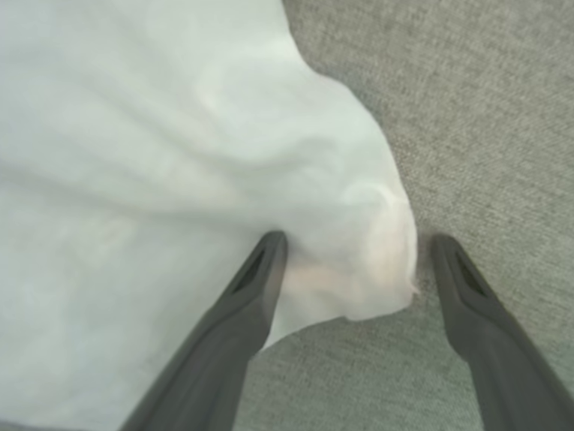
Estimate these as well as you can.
If I'm looking through this camera, how far away is point (553, 274)? Roughly is fine. 3 inches
what is distance of point (176, 111) to the camera
Roughly is fine. 4 inches
how much farther is point (139, 278) compared to point (320, 92)
Roughly is fine. 1 inch
For this image, determine the depth of point (187, 119). Roughly is fine. 3 inches
Compute the depth of point (61, 311) in camera coordinates. Roughly is fine. 4 inches
How far is it from point (61, 311) over to point (553, 274)? Roughly is fine. 5 inches
Measure the straight-line distance from point (187, 119) to point (139, 278). Roughly is fine. 2 inches
depth from camera for point (329, 33)
Roughly is fine. 3 inches
